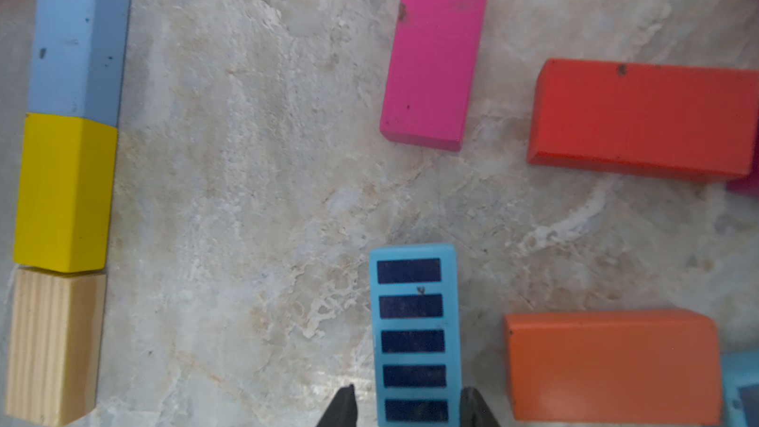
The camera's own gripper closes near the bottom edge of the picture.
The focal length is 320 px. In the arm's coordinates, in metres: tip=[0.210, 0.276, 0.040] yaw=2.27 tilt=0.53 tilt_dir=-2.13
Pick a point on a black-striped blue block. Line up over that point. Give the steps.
Black-striped blue block: pixel (413, 334)
Where the gripper would land: (420, 392)
Gap right in the picture ≈ -0.002 m
Gap up in the picture ≈ 0.018 m
Picture right, in the arm's axes = (cos(yaw), sin(yaw)) = (cos(2.27), sin(2.27)) = (-0.644, 0.765)
Picture up, in the arm's axes = (-sin(yaw), cos(yaw)) = (-0.765, -0.644)
Move = gap right × picture right + gap up × picture up = -0.002 × (-0.644, 0.765) + 0.018 × (-0.765, -0.644) = (-0.012, -0.013) m
Goal = tip + move = (0.210, 0.276) + (-0.012, -0.013) = (0.198, 0.263) m
Length of the move = √((-0.012)² + (-0.013)²) = 0.018 m
Lined up before moving (within 0.02 m)? 0.018 < 0.02, so yes
